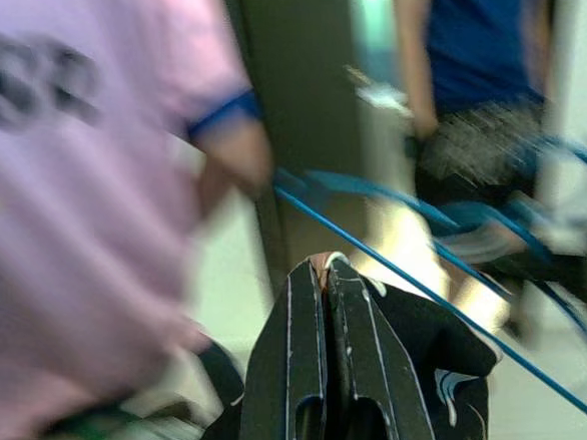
### the depth at the point at x=95, y=81? (Unit: millimetres) No need to be exact.
301

### the depth at the point at x=113, y=132? (Unit: millimetres) No need to be exact.
318

### the depth at the point at x=79, y=221? (Unit: millimetres) No need to be exact.
311

### the depth at the point at x=129, y=260? (Unit: millimetres) No need to be exact.
354

### the depth at the point at x=69, y=87? (Unit: millimetres) No need to be exact.
291

### the depth at the point at x=443, y=368? (Unit: millimetres) No need to be exact.
121

### How far back from the lens is the point at x=62, y=51? (Unit: millimetres) No need to be exact.
283

